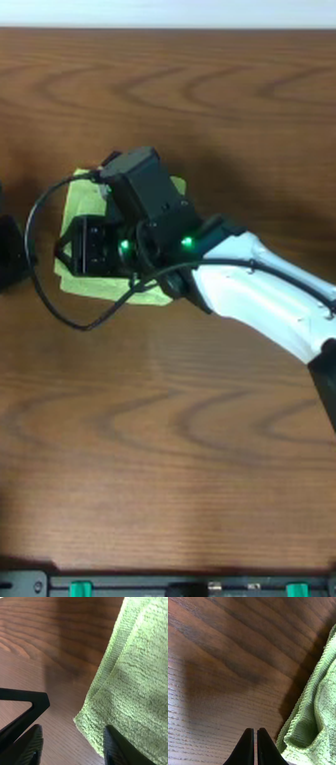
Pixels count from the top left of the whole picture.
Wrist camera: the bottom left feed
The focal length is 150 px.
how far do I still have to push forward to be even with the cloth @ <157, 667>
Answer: 3.7 cm along the approach axis.
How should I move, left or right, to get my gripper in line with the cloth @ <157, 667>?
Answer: Should be right.
